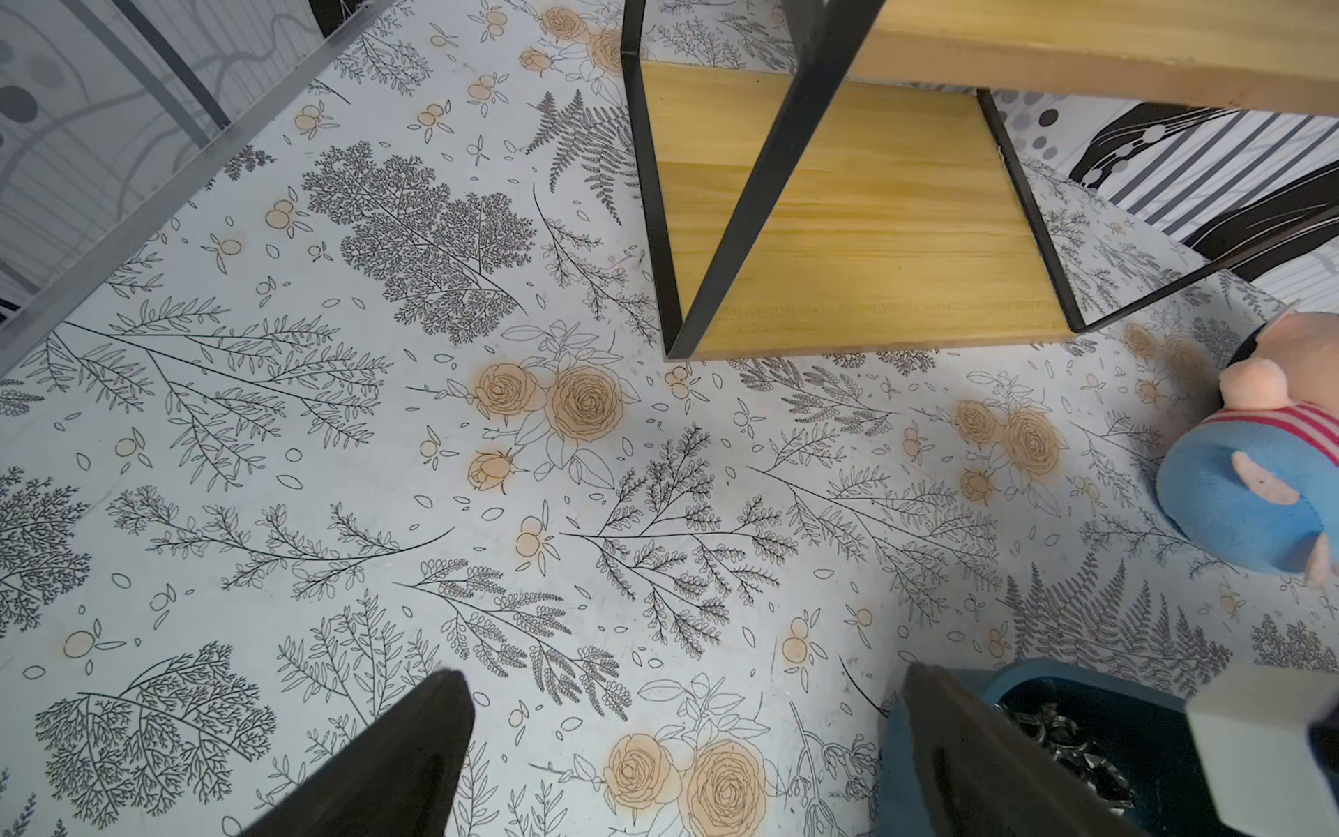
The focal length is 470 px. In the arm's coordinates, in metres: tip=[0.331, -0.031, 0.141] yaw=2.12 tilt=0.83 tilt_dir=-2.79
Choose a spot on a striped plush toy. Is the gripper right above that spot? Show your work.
Striped plush toy: at (1234, 513)
Spot straight below the gripper: (613, 636)
Error right in the picture ≈ 0.350 m
Error up in the picture ≈ 0.058 m
Picture right, in the arm's axes = (cos(yaw), sin(yaw)) = (cos(2.12), sin(2.12)) = (-0.522, 0.853)
Picture up, in the arm's axes = (-sin(yaw), cos(yaw)) = (-0.853, -0.522)
Move = error right · picture right + error up · picture up = 0.350 · (-0.522, 0.853) + 0.058 · (-0.853, -0.522) = (-0.232, 0.268) m
Target = tip + move = (0.331, -0.031) + (-0.232, 0.268) = (0.099, 0.237) m
Distance to move = √((-0.232)² + 0.268²) = 0.354 m
Lined up (within 0.02 m)? 0.354 ≥ 0.02, so no
